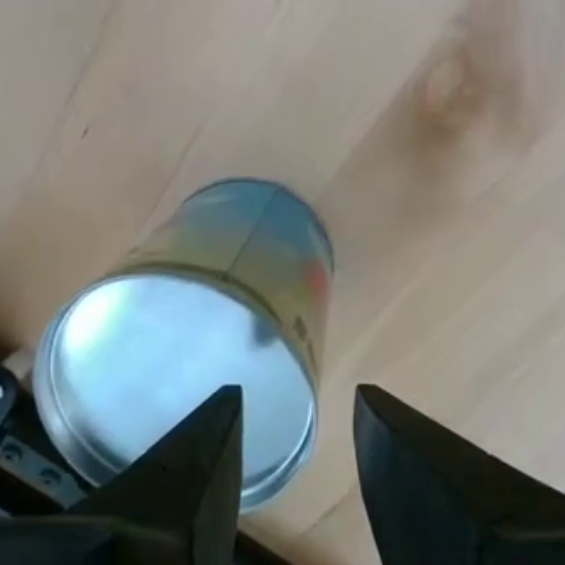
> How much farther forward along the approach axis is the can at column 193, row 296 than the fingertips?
2.1 centimetres.
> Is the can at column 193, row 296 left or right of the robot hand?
Left.
